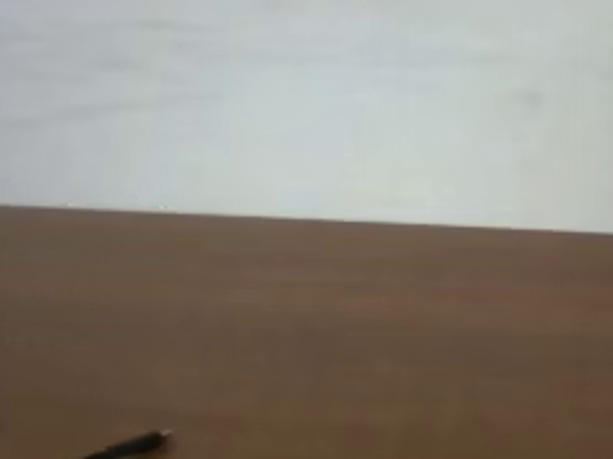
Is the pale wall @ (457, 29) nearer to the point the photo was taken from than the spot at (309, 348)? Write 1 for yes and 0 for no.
0
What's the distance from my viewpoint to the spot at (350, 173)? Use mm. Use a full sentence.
The spot at (350, 173) sits 658mm from the camera.
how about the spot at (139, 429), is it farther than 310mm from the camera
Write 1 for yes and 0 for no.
1
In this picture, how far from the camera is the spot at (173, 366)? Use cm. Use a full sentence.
Looking through the camera, the spot at (173, 366) is about 50.3cm away.
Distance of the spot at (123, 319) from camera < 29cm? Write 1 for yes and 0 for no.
0
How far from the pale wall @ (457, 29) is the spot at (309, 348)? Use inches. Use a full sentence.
The real-world distance between the spot at (309, 348) and the pale wall @ (457, 29) is approximately 9.6in.
